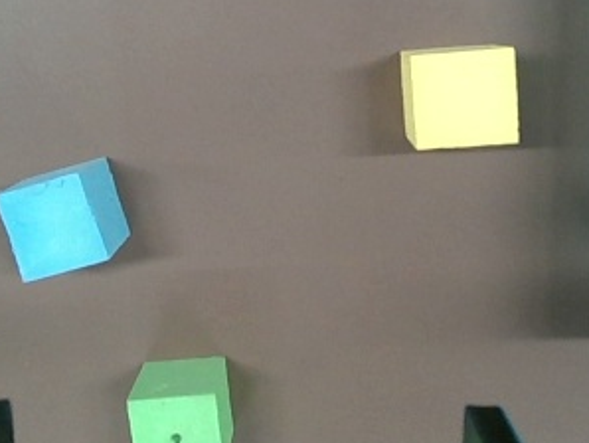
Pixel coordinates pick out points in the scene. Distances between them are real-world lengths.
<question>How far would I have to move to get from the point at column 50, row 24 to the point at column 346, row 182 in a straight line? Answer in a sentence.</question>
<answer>The 3D distance between the point at column 50, row 24 and the point at column 346, row 182 comes to 23.4cm.</answer>
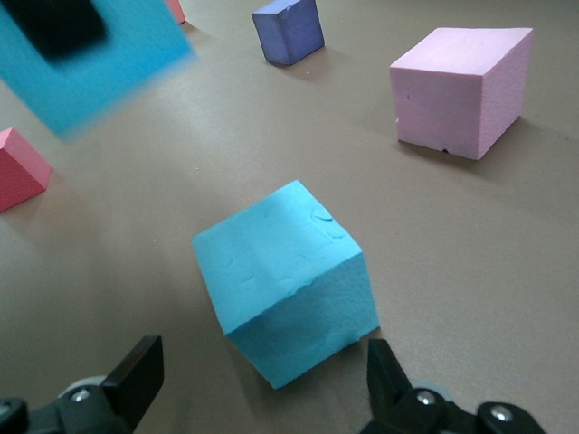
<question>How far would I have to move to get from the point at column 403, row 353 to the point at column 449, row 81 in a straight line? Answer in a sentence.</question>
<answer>The 3D distance between the point at column 403, row 353 and the point at column 449, row 81 comes to 15.9cm.</answer>
